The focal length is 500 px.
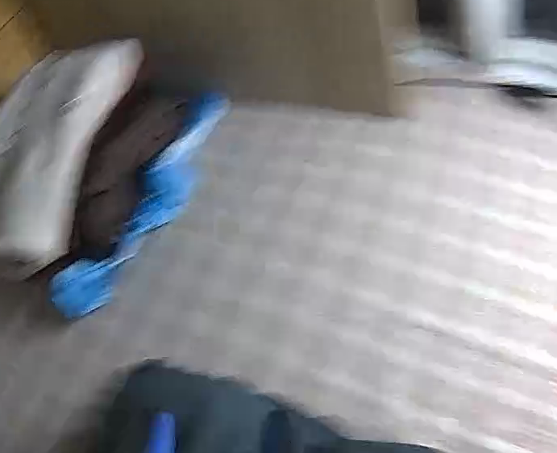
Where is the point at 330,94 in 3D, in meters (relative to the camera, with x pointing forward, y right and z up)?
(0.498, 0.056, 0.137)

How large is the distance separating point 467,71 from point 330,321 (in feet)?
1.02

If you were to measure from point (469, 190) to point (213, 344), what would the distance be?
9.85 inches

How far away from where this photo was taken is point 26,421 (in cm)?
38.9

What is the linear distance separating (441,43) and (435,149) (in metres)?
0.17

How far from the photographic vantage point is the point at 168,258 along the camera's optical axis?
1.481ft

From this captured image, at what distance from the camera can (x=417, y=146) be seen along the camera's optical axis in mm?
443

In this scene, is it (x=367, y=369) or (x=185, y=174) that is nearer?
(x=367, y=369)

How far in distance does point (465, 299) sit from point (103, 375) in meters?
0.30

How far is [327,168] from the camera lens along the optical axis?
458mm

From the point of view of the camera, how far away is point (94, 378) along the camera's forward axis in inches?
15.63

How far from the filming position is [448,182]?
0.41 metres

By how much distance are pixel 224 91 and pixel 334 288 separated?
11.72 inches

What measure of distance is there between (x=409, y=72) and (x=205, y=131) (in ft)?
0.76

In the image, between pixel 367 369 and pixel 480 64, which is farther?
pixel 480 64

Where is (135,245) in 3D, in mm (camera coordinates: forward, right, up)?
(471, -139, -18)

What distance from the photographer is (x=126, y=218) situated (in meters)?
0.46

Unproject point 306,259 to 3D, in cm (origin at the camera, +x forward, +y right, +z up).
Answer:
(40.7, 2.3, -2.7)

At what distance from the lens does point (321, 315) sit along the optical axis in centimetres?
37.4

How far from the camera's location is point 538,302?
0.33m

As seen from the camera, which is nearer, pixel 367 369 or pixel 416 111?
pixel 367 369
